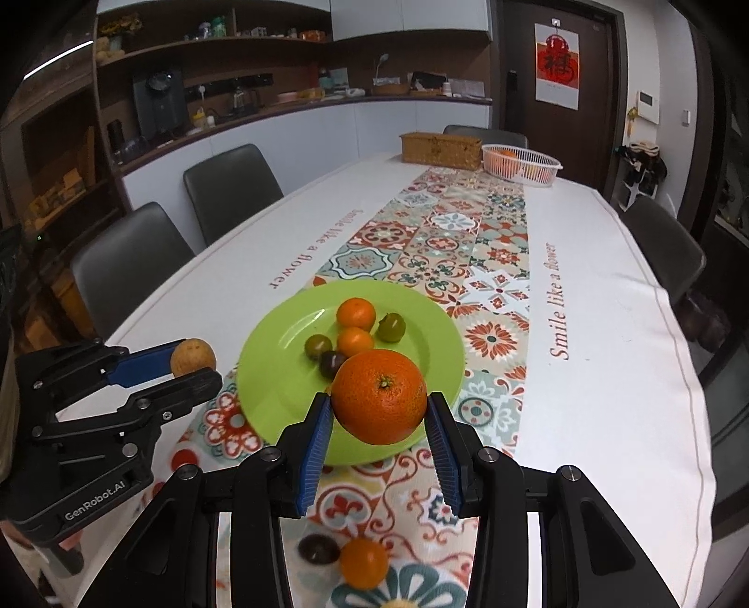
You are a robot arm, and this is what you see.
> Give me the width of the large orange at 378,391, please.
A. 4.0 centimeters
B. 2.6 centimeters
A
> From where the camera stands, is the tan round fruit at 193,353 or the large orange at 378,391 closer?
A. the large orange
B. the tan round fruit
A
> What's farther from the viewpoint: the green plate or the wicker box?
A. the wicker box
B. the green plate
A
